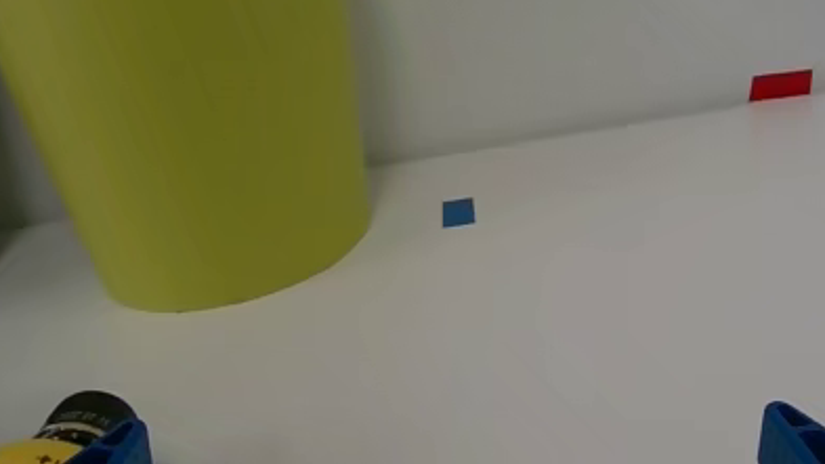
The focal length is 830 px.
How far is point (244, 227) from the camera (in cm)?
41.2
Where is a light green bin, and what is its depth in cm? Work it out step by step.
Pixel: (177, 74)
Edges: (2, 79), (351, 42)
Span in pixels = √((351 − 2)² + (79 − 42)²) = 351 px
Real span ≈ 17.2 cm
Distance from the camera = focal length × real span ÷ span in pixels = 830 × 17.2 ÷ 351 = 40.7 cm
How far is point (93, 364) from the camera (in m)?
0.387
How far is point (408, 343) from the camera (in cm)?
36.4
